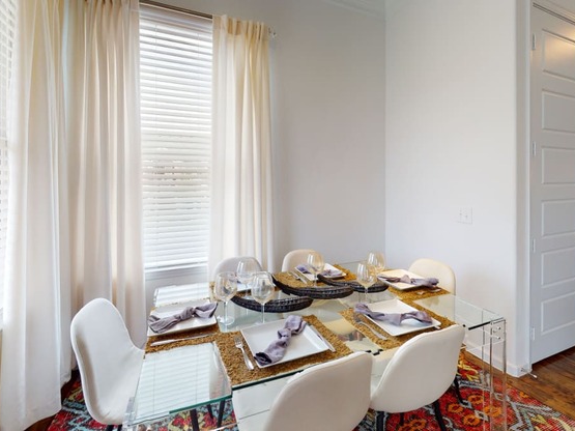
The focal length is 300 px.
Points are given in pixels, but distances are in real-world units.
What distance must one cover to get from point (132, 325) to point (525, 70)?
336cm

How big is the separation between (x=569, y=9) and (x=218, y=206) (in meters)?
3.11

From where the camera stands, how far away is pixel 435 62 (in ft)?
8.60

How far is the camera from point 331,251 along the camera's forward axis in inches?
119

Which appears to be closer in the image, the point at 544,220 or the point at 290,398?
the point at 290,398

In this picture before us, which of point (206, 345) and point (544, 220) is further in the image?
point (544, 220)

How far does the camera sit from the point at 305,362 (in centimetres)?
106

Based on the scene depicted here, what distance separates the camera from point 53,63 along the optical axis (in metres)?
1.75

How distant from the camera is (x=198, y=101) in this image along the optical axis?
2.50 meters

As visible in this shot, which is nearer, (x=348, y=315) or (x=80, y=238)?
(x=348, y=315)

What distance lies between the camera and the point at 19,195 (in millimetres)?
1543

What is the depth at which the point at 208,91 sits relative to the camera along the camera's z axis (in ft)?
8.29

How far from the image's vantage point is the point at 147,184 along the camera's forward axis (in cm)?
237

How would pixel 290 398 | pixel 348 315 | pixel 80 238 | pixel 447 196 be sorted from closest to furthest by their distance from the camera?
pixel 290 398
pixel 348 315
pixel 80 238
pixel 447 196

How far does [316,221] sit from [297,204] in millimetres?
260

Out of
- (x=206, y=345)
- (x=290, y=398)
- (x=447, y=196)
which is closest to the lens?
(x=290, y=398)

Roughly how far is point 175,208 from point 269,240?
824 mm

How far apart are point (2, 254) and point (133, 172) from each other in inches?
35.1

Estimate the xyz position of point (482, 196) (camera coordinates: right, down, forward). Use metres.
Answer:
(1.49, -0.15, 2.28)

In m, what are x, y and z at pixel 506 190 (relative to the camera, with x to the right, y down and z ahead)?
(1.55, -0.18, 2.11)

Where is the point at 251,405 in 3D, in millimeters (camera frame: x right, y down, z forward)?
(-149, 786, 1242)

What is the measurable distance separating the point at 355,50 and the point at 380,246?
2050 millimetres

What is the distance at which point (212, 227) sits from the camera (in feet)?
8.00
